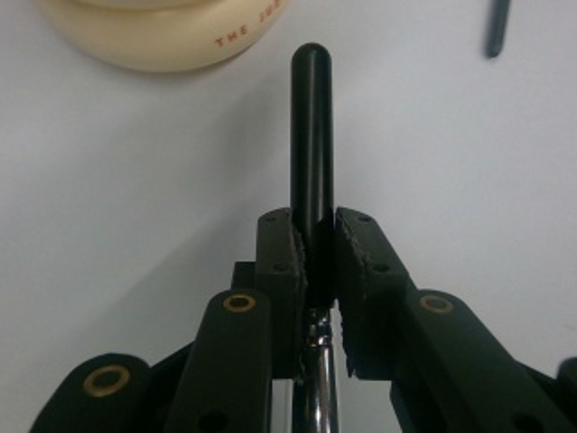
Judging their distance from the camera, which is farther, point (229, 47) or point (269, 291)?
point (229, 47)

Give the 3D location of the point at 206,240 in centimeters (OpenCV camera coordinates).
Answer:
(-2.9, 0.9, 13.8)

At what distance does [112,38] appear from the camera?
0.404 feet

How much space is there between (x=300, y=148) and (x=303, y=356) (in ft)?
0.151

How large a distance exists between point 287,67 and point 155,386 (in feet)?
0.416

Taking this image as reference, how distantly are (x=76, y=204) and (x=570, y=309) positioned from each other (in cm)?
18.1

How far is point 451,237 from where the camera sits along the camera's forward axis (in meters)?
0.144

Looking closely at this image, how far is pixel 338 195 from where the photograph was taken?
14.4cm

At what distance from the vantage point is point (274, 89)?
0.150 m

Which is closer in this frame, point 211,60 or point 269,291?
point 269,291

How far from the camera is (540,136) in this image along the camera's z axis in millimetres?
153

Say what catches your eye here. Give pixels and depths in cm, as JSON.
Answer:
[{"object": "makeup brush", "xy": [311, 134], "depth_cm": 9.1}]

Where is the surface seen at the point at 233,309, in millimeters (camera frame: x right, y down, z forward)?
(-9, 16, 66)

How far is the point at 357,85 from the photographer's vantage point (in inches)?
6.00

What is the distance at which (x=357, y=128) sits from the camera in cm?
14.9

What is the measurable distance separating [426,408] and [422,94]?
12.5 cm

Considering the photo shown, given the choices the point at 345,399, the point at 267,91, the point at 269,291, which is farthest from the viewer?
the point at 267,91

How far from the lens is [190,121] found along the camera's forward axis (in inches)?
5.73
